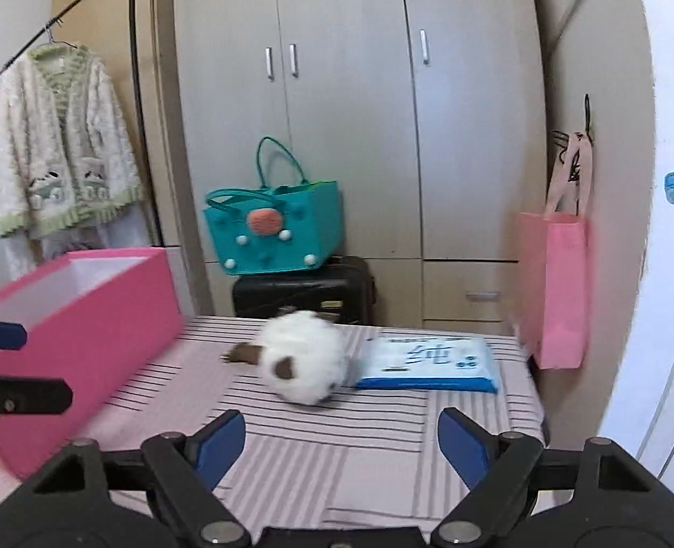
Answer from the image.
Is the black suitcase seen at (302, 287) or is the blue-and-white tissue pack seen at (427, 365) the farther one from the camera?
the black suitcase
how far away is the pink paper bag seen at (558, 287) from the toy seen at (303, 361)
50.6 cm
Where along the depth axis is the pink paper bag seen at (558, 287), counting from the camera?
61.2 cm
the teal bag seen at (272, 231) vs the pink box seen at (91, 331), which is further away
the teal bag
